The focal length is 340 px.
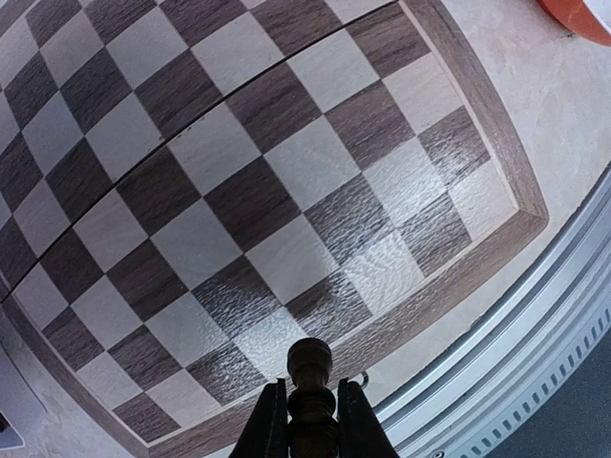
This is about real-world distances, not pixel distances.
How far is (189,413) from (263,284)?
0.287 feet

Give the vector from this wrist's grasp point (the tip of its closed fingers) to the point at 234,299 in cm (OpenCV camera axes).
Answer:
(-3.3, -2.0, 5.2)

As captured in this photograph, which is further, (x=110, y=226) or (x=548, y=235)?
(x=548, y=235)

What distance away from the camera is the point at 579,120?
0.175 metres

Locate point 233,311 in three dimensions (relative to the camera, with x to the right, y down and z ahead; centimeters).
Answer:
(-3.3, 3.7, 14.7)

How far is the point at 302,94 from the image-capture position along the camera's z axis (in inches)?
5.24

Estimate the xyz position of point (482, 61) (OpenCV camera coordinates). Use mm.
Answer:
(103, -99, 162)

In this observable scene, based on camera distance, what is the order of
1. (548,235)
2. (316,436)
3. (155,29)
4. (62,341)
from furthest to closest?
1. (548,235)
2. (62,341)
3. (155,29)
4. (316,436)

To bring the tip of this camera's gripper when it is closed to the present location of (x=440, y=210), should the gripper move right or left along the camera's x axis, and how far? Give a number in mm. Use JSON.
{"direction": "right", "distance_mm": 61}

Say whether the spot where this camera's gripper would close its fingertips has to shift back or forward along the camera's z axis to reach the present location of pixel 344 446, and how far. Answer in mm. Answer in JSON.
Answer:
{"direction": "back", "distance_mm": 34}

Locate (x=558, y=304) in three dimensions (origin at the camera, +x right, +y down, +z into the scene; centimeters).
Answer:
(18.6, 5.5, 19.7)

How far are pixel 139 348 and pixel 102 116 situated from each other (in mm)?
112

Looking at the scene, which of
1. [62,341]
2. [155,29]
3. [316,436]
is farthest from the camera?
[62,341]

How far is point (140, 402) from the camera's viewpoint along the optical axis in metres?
0.152

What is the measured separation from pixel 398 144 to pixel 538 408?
0.845 ft

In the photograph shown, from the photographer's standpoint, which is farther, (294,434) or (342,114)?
(342,114)

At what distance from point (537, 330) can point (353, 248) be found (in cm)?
16.9

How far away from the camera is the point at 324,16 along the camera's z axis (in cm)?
12.8

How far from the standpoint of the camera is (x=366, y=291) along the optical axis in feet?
0.499

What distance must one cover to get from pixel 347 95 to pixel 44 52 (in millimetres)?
153

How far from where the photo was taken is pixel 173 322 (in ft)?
0.477

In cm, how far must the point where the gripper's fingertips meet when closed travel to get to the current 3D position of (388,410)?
13.3

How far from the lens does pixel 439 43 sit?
0.134m

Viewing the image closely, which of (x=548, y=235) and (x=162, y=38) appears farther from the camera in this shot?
(x=548, y=235)

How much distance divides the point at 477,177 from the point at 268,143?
10.0cm

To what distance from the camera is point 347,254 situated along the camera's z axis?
0.148 metres

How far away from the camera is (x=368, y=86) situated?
0.135 m
